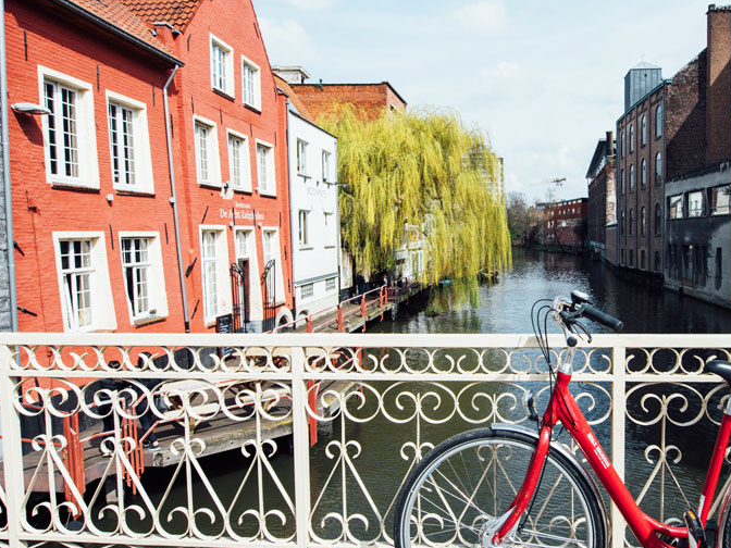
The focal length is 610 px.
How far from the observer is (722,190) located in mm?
24114

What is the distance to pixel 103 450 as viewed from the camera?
3.57 meters

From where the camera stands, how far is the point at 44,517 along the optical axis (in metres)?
8.95

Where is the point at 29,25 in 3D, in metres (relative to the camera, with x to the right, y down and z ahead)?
(-4.85, -3.70, 9.98)

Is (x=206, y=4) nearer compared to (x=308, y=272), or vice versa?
(x=206, y=4)

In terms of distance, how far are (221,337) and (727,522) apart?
2234 millimetres

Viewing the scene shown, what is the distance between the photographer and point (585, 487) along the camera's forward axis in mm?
2333

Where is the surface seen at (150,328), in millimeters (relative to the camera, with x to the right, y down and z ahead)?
(-4066, 1061, 12902)

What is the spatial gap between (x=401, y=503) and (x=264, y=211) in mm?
16185

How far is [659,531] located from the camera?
230cm

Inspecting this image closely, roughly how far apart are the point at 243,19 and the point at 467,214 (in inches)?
386

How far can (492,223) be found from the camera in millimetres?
22505

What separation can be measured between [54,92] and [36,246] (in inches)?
105

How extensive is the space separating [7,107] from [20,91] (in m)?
1.28

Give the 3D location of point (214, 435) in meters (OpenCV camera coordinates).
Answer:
(-2.17, 2.42, 9.78)

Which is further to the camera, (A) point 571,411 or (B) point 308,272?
(B) point 308,272

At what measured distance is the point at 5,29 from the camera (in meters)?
9.42

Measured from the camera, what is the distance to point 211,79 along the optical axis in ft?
50.5

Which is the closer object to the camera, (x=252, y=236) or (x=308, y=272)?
(x=252, y=236)

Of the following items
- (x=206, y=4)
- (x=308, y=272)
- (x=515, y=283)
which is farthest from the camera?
(x=515, y=283)

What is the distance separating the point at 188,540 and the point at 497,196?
21.2m

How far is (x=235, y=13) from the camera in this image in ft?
54.6

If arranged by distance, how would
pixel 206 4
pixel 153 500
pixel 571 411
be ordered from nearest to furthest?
pixel 571 411 < pixel 153 500 < pixel 206 4
